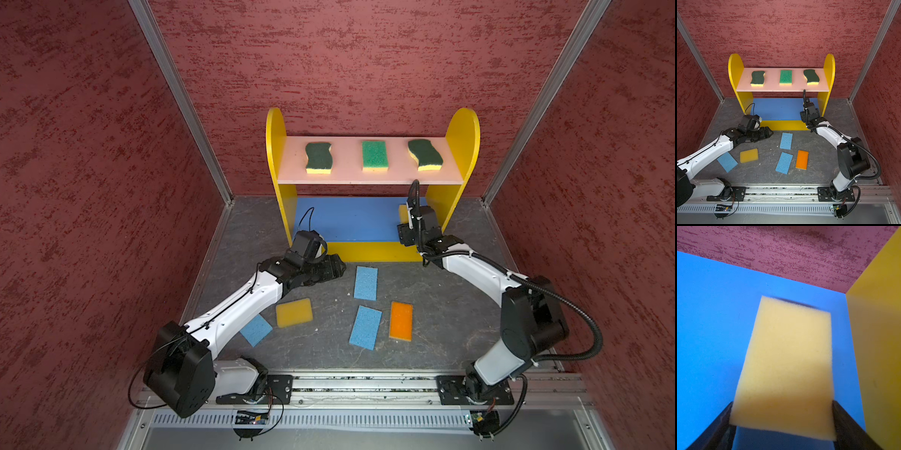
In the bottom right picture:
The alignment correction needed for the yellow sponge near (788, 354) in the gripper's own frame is 7 mm to the right and 32 mm up.
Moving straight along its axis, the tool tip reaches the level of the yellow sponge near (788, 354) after 21 mm.
